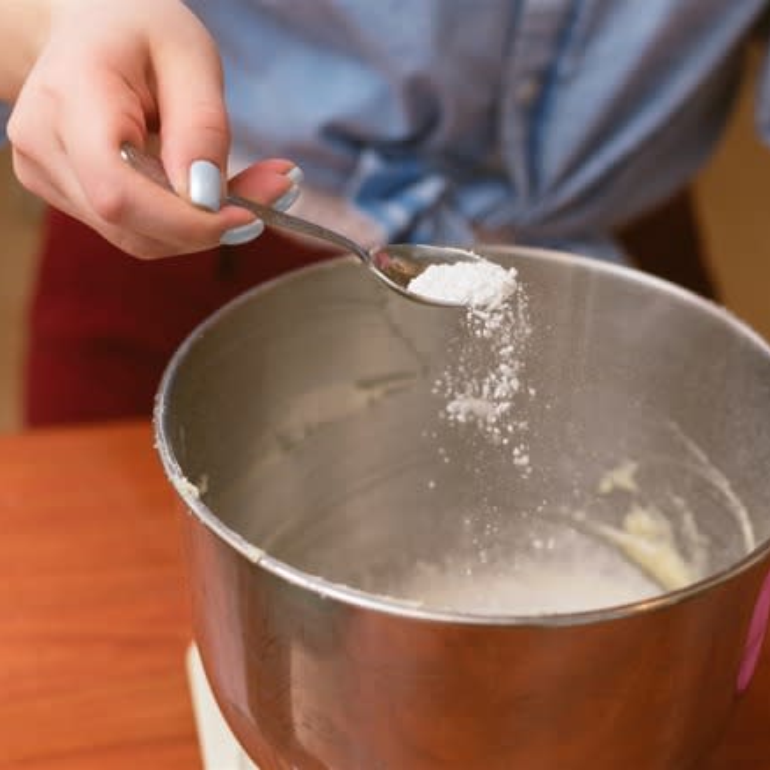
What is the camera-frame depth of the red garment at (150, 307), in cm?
101.0
